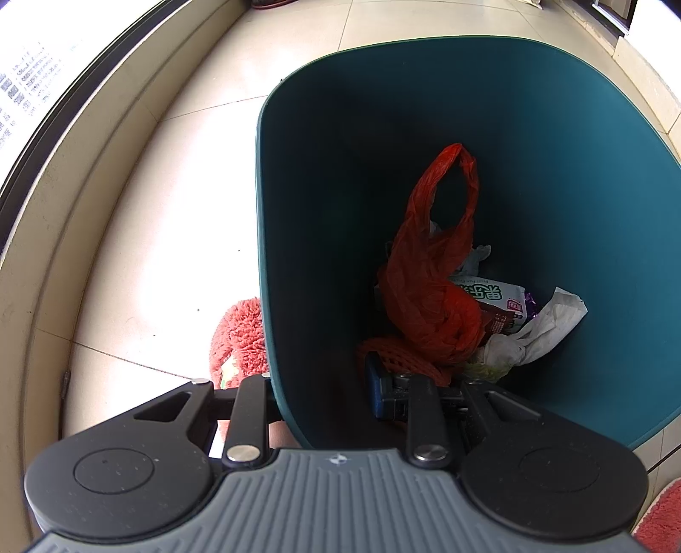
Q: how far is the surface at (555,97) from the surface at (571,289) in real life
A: ~6.8 inches
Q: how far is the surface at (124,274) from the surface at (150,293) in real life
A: ~3.7 inches
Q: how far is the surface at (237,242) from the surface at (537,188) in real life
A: ~16.2 inches
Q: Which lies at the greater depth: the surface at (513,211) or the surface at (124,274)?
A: the surface at (124,274)
